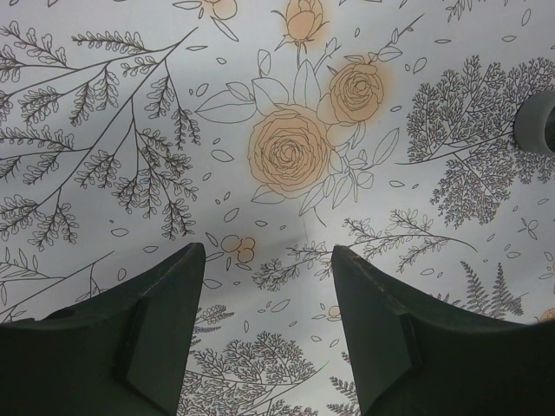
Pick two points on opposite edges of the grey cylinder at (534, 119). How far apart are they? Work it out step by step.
True size: about 2.9 cm
Endpoints: (534, 94), (534, 152)
Size in the image = 152 - 94 = 58 px
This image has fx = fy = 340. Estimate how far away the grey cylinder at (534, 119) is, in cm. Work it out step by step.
Distance from the camera = focal length * true size / size in the image = 340 * 2.9 / 58 = 17.0 cm
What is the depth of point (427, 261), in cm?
19.3
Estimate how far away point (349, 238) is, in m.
0.177
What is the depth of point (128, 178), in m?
0.145
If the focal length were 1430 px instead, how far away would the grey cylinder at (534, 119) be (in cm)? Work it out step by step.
Distance from the camera = focal length * true size / size in the image = 1430 * 2.9 / 58 = 71.5 cm
